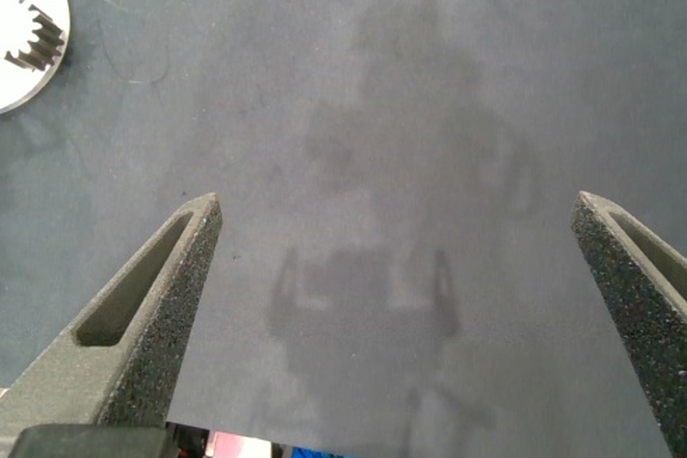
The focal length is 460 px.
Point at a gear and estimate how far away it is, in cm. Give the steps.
Position in the image: (18, 33)
Edge pixels: (4, 59), (32, 5)
Span in pixels = √((32 − 4)² + (59 − 5)²) = 61 px
Actual span ≈ 3.8 cm
Depth = focal length × actual span / span in pixels = 460 × 3.8 / 61 = 28.7 cm
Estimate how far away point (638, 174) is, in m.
0.331
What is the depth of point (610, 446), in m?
0.325
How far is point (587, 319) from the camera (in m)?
0.327
